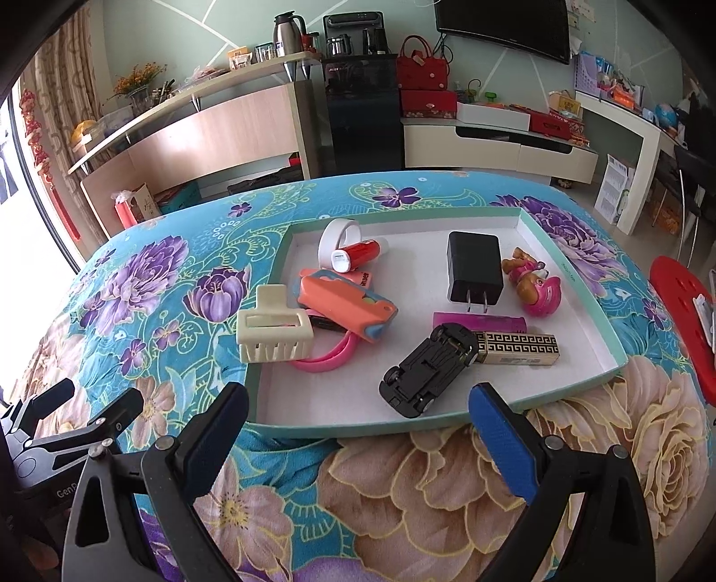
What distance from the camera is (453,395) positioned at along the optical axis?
17.6 cm

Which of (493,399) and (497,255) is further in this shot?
(497,255)

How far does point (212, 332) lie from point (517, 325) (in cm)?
27.6

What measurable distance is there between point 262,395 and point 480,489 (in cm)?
16.4

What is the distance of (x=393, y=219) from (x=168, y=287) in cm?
29.6

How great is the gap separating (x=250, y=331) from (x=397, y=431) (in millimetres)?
110

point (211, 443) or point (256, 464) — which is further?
point (256, 464)

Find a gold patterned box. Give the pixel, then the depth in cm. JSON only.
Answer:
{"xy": [519, 349], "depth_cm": 17.4}

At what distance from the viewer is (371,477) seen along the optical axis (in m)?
0.147

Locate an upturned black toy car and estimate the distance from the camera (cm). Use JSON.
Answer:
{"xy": [425, 372], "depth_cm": 16.4}

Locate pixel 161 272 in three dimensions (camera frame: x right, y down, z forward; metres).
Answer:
(-0.286, -0.051, 0.327)

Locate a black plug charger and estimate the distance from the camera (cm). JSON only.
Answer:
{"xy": [475, 269], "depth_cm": 18.3}

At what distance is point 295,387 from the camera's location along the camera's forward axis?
196mm

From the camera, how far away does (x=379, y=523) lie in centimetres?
12.6

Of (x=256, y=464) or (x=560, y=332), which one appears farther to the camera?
(x=560, y=332)

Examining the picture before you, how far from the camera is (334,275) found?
0.214 metres

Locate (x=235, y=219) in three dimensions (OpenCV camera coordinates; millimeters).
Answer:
(-187, -135, 377)

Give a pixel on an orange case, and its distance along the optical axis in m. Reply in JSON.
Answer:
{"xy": [345, 309], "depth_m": 0.186}

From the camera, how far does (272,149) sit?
1.252m

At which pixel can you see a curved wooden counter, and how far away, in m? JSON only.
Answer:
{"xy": [202, 134], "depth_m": 1.108}

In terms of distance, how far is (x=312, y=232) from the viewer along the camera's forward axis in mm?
307

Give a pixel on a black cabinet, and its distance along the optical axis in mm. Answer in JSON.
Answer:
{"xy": [363, 130], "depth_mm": 1058}

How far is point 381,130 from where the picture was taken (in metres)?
1.057
